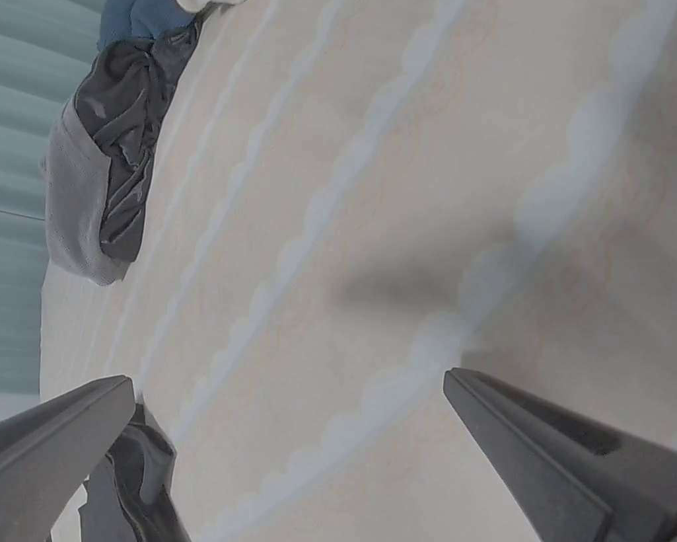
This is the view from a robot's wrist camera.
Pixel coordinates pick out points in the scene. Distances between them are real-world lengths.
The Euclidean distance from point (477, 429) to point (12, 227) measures 190.7 centimeters.
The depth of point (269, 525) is 15.7 centimeters.
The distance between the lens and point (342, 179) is 14.7 centimeters.
